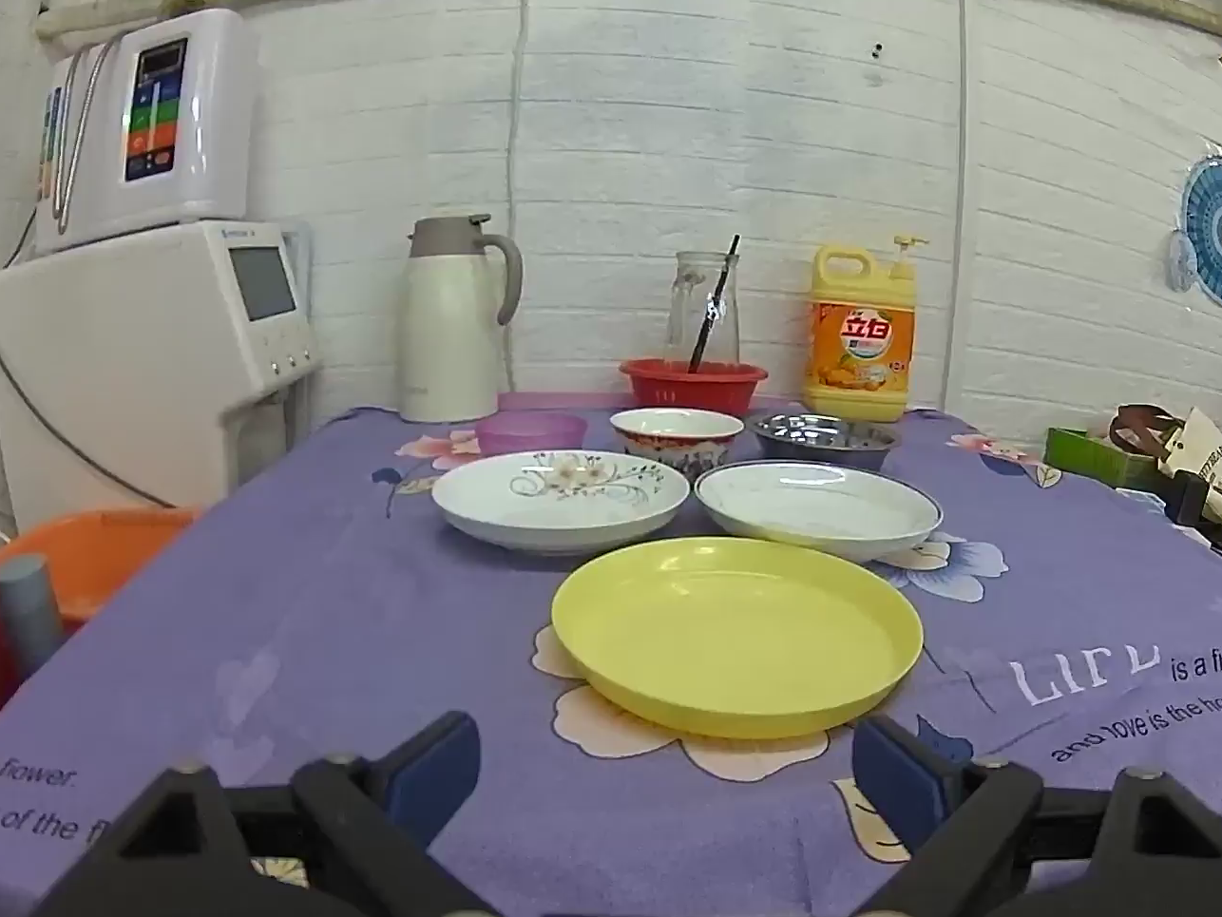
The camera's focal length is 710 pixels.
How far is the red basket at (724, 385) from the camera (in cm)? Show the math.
Real span ~ 14.6 cm
Edges: (632, 383), (753, 391)
Span in the image = sqrt((753 - 632)**2 + (391 - 383)**2) = 121 px
Depth = focal length * real span / span in the image = 710 * 14.6 / 121 = 85.7 cm
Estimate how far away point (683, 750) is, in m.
0.27
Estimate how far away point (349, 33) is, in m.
0.72
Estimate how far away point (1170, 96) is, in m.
0.89
